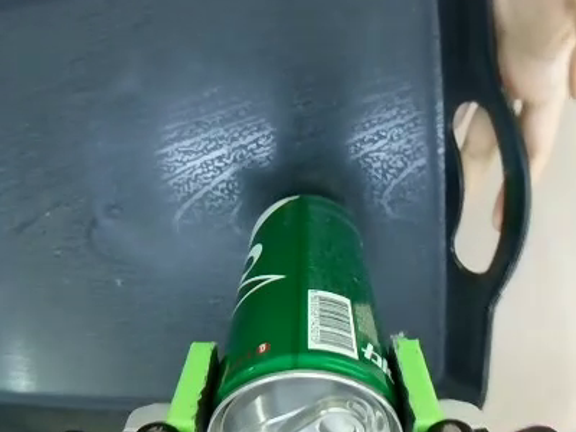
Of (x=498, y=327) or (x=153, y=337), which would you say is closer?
(x=153, y=337)

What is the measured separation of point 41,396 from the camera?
1.082ft

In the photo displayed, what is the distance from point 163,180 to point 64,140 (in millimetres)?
64

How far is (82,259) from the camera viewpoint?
11.75 inches

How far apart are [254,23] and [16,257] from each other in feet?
0.663

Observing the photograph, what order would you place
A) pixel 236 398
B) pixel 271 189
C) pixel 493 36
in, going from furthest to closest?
pixel 271 189, pixel 493 36, pixel 236 398

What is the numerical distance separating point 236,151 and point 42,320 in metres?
0.171

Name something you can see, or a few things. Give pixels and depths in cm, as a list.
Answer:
- tray (45, 105): 27.3 cm

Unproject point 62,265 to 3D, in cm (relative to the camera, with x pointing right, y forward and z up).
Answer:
(-13.8, 30.0, -3.1)

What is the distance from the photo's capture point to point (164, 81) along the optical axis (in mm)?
267

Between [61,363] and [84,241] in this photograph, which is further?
[61,363]

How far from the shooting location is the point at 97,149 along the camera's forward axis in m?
0.279

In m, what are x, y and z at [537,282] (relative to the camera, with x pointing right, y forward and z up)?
(0.256, 0.497, -0.070)

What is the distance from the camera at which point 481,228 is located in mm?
482

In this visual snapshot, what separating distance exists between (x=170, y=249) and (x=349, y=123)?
122 millimetres

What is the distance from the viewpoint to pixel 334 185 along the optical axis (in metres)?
0.276

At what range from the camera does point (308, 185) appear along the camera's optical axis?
27.7 centimetres

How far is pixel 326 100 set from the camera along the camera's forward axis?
264 mm
